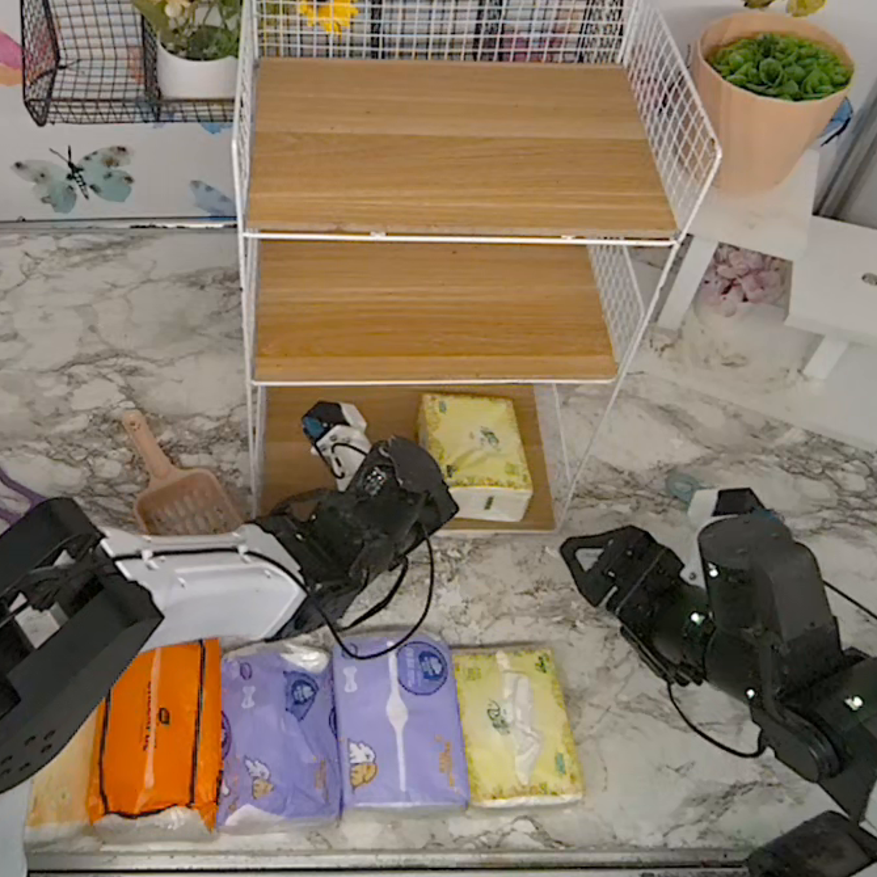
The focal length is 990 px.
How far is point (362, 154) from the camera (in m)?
0.709
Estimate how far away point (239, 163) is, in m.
0.626
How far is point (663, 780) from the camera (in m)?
0.829
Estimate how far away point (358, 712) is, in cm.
81.1
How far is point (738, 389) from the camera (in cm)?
107.0
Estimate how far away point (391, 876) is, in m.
0.789
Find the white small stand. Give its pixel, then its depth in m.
(864, 299), 0.954 m
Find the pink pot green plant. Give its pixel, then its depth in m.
(768, 92), 0.852 m
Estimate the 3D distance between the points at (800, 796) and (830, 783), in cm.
29.1
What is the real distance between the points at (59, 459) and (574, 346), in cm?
54.0
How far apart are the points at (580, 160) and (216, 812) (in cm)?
57.0
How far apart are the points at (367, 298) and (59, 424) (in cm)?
40.5
